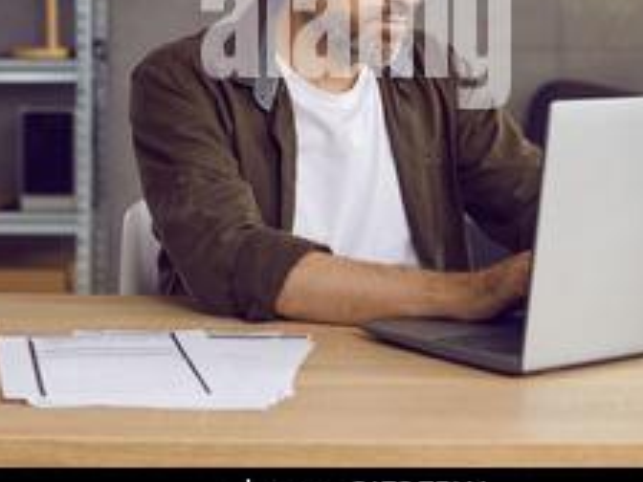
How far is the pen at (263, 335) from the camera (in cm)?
263.1
